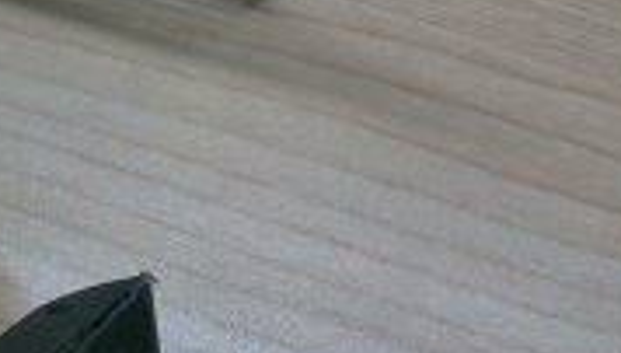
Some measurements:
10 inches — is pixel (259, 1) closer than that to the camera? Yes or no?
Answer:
yes
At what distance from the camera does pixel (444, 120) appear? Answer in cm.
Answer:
roughly 12 centimeters
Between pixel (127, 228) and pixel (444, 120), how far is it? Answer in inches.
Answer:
roughly 2 inches
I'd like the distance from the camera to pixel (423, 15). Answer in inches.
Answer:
roughly 5 inches
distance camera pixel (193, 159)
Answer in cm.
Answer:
roughly 12 centimeters
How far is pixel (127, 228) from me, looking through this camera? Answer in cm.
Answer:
roughly 12 centimeters
